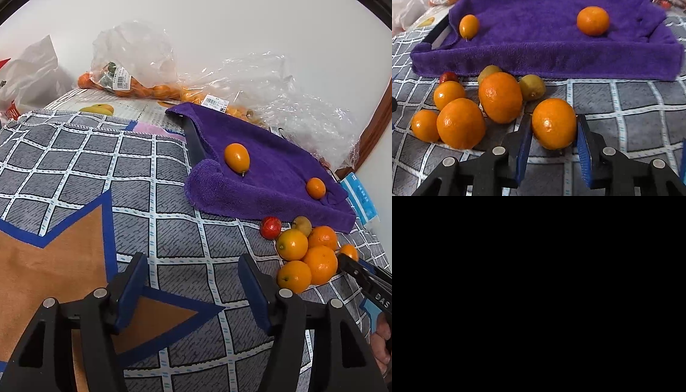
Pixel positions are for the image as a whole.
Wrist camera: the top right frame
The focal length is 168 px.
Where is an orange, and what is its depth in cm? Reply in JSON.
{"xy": [554, 123], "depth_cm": 10.1}
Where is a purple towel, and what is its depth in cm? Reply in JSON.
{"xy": [551, 44], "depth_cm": 14.5}
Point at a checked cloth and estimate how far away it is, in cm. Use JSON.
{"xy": [646, 109], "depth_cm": 13.0}
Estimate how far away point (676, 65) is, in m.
0.14
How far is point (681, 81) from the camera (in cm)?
14.6
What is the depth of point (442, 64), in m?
0.16
